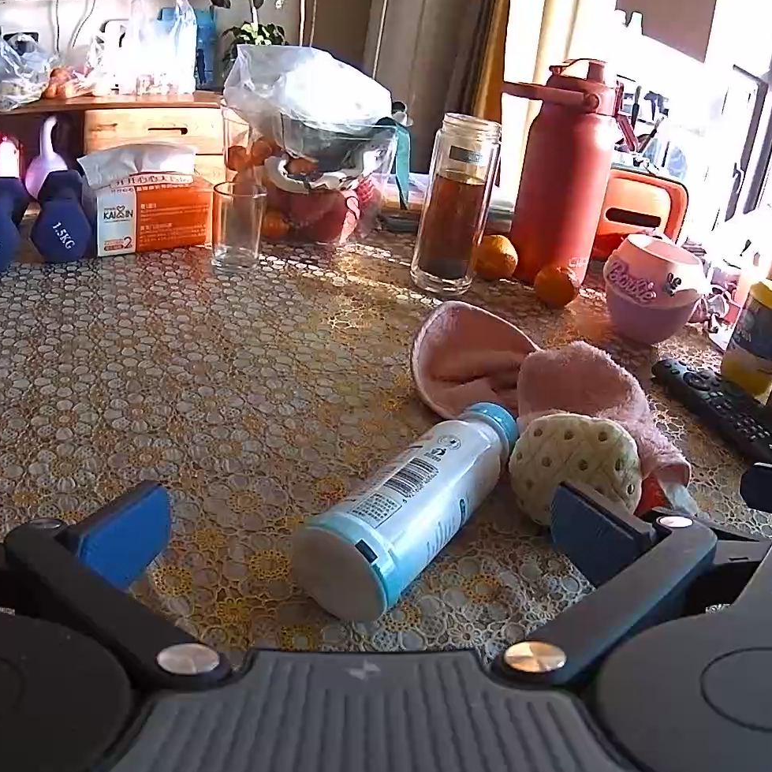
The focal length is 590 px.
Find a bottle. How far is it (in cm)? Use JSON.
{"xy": [357, 553], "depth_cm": 22.8}
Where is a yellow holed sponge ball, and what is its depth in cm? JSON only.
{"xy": [558, 446], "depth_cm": 29.1}
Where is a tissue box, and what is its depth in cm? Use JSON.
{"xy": [142, 211], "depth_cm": 54.9}
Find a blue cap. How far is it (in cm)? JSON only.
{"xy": [497, 415], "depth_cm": 33.6}
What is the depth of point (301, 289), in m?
0.556
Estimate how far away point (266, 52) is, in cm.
53.7
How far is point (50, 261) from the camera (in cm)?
52.3
